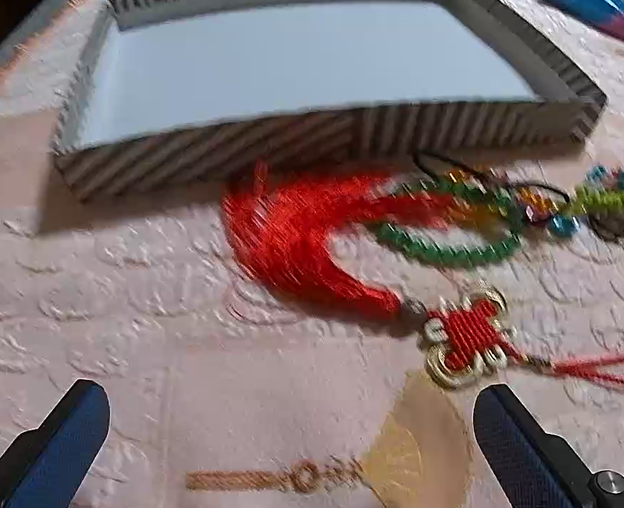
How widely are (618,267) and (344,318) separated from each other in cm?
15.8

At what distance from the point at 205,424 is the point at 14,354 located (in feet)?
0.313

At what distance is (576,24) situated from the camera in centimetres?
40.2

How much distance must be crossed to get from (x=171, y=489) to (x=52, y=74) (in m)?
0.328

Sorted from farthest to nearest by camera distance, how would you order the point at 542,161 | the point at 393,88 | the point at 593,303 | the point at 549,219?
the point at 393,88
the point at 542,161
the point at 549,219
the point at 593,303

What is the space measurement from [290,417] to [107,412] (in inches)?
2.68

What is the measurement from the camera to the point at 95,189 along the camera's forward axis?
20.1cm

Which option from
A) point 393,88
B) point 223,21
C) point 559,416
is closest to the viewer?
point 559,416

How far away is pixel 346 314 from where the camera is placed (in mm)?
178

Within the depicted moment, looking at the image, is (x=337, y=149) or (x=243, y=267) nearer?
(x=243, y=267)

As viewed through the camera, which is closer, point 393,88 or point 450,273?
point 450,273

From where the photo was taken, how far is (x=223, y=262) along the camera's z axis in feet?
0.628

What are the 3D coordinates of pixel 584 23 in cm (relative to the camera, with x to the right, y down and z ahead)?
(33.9, -28.5, 40.9)

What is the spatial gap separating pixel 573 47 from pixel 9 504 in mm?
515

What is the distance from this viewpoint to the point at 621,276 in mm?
194

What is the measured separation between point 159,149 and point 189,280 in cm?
6.3

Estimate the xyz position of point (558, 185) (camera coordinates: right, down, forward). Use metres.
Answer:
(0.147, -0.041, 0.230)

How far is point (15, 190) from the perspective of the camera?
21.7 cm

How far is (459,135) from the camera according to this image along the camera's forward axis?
22.9cm

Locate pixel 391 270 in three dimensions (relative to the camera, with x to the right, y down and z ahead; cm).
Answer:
(3.5, 0.7, 19.2)

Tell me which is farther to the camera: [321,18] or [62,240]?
[321,18]

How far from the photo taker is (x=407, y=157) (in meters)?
0.233

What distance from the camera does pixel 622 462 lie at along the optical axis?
13.7 cm
